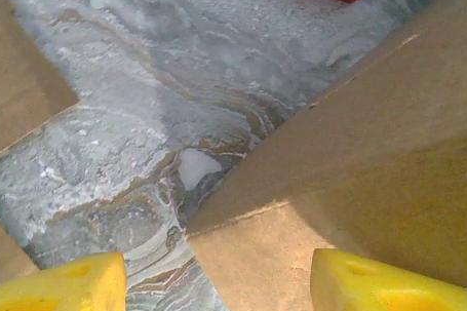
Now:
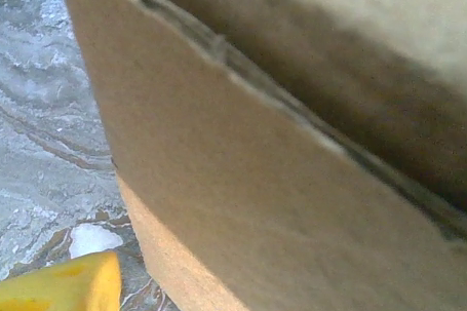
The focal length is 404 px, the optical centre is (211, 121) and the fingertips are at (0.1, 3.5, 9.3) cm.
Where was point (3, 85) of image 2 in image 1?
[116, 12]
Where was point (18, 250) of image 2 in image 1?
[137, 166]
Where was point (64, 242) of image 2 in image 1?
[174, 163]
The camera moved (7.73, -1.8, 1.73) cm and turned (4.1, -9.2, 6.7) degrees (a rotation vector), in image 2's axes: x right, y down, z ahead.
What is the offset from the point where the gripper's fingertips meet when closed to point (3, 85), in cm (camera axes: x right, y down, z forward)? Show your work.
In image 1: (116, 12)
Lens distortion: small
With the camera's turn undone = (116, 12) rotated by (-4.1, 9.2, -6.7) degrees = (174, 52)
Parallax in x = 174 - 3 = 171 px
Pixels from centre = 174 - 211 = -37 px
Depth = (focal length × move right - pixels from centre × move ahead) / parallax = (404 × 7.73 - (-37) × 1.73) / 171 = (3122.92 - (-64.01)) / 171 = 3186.93 / 171 = 18.6 cm
Right of the camera = (x - centre x) × depth / focal length = (3 - 211) × 18.6 / 404 = -9.6 cm
Down from the camera = (y - centre y) × depth / focal length = (85 - 121) × 18.6 / 404 = -1.7 cm
From the fingertips = (right, down, depth) - fingertips = (-9.6, -1.7, 18.6) - (0.1, 3.5, 9.3) = (-9.7, -5.2, 9.3) cm
Would the fingertips close on that exact spot? no
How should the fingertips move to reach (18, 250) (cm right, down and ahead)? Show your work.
In image 1: (137, 166)
Lens distortion: small
With the camera's turn undone = (137, 166) rotated by (-4.1, 9.2, -6.7) degrees = (209, 199)
Parallax in x = 209 - 18 = 191 px
Pixels from centre = 209 - 211 = -2 px
Depth = (focal length × move right - pixels from centre × move ahead) / parallax = (404 × 7.73 - (-2) × 1.73) / 191 = (3122.92 - (-3.46)) / 191 = 3126.38 / 191 = 16.4 cm
Right of the camera = (x - centre x) × depth / focal length = (18 - 211) × 16.4 / 404 = -7.8 cm
Down from the camera = (y - centre y) × depth / focal length = (250 - 121) × 16.4 / 404 = 5.2 cm
From the fingertips = (right, down, depth) - fingertips = (-7.8, 5.2, 16.4) - (0.1, 3.5, 9.3) = (-7.9, 1.7, 7.1) cm
Would the fingertips close on that exact spot? no
